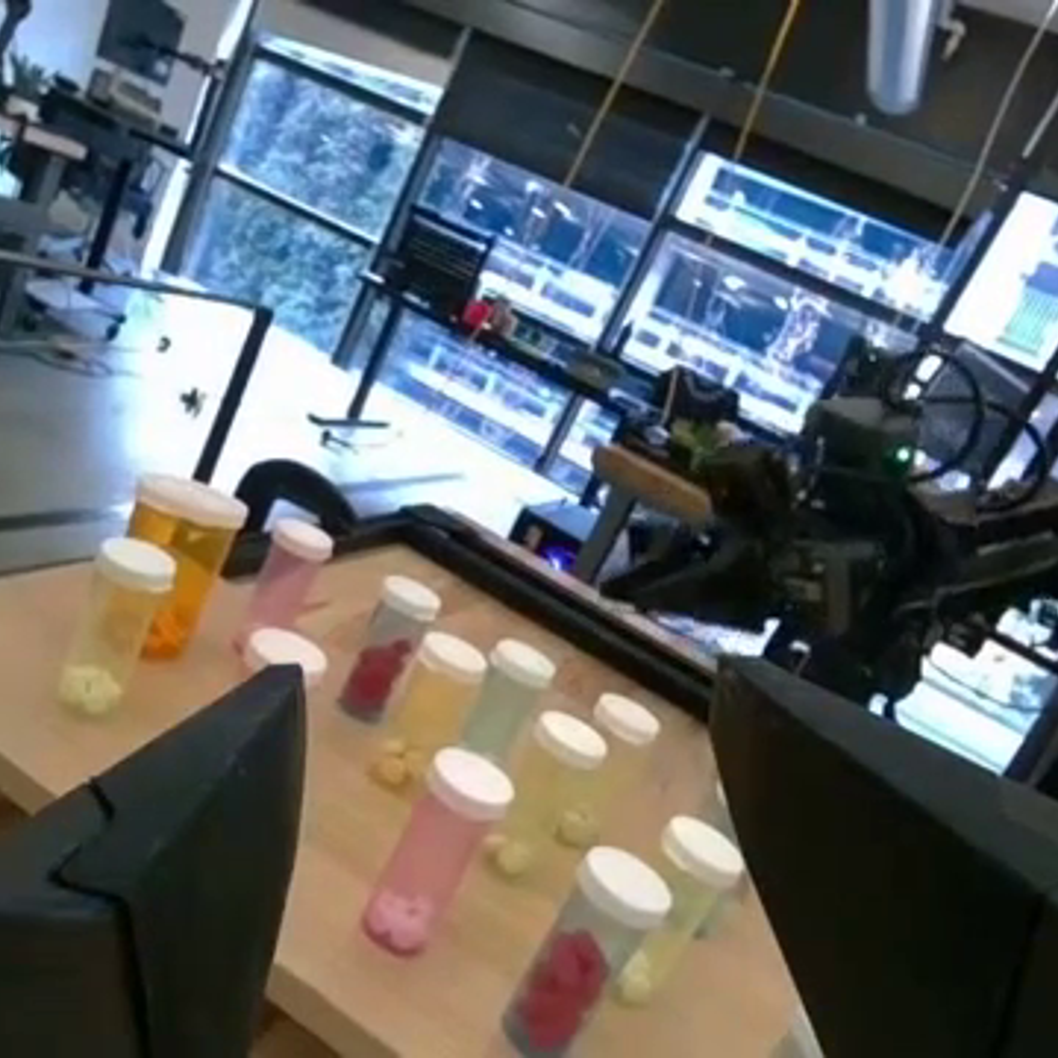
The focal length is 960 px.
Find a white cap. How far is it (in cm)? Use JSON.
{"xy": [624, 886], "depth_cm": 27.0}
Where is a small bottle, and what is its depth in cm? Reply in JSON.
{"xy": [465, 789], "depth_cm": 28.0}
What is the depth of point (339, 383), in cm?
431.2
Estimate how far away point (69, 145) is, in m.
3.398
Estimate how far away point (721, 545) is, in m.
0.601
